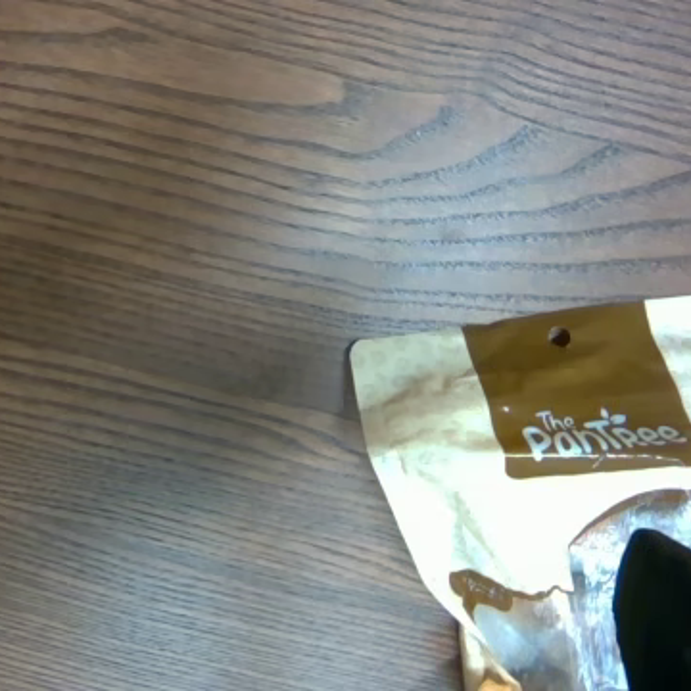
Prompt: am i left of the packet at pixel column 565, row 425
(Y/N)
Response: Y

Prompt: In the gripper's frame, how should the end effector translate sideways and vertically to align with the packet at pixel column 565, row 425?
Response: 10.7 cm right and 4.5 cm down

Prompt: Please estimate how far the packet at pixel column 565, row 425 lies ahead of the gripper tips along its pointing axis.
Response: 10.9 cm

